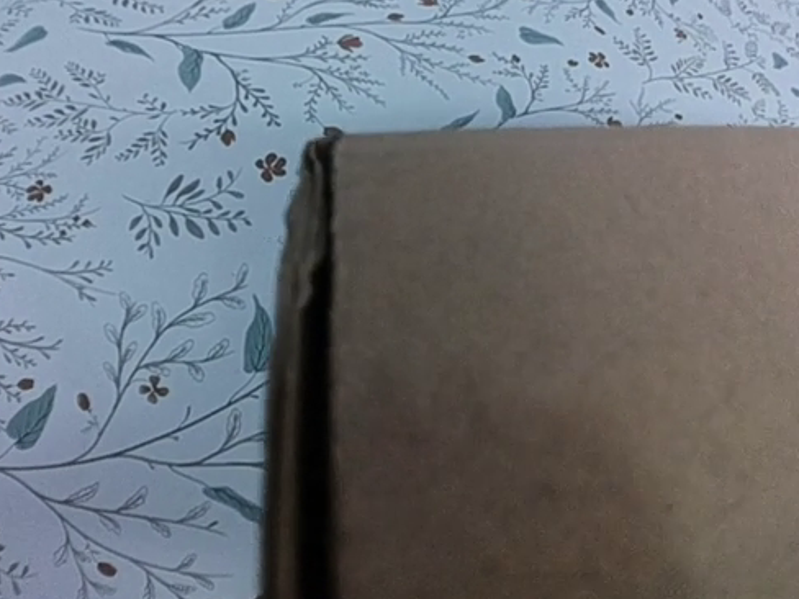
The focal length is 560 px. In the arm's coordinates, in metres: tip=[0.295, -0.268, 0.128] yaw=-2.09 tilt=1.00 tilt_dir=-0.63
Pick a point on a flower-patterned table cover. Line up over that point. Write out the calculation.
Flower-patterned table cover: pixel (123, 64)
Going straight down, the gripper lands at: (360, 521)
Offset right in the picture: about -0.160 m
Offset up in the picture: about 0.233 m
Picture right, in the arm's axes = (cos(yaw), sin(yaw)) = (cos(-2.09), sin(-2.09)) = (-0.496, -0.868)
Picture up, in the arm's axes = (-sin(yaw), cos(yaw)) = (0.868, -0.496)
Move = offset right * picture right + offset up * picture up = -0.160 * (-0.496, -0.868) + 0.233 * (0.868, -0.496) = (0.282, 0.023) m
Goal = tip + move = (0.295, -0.268) + (0.282, 0.023) = (0.577, -0.245) m
Distance to move = sqrt(0.282^2 + 0.023^2) = 0.283 m
Lined up already (within 0.02 m)? 0.283 >= 0.02, so no
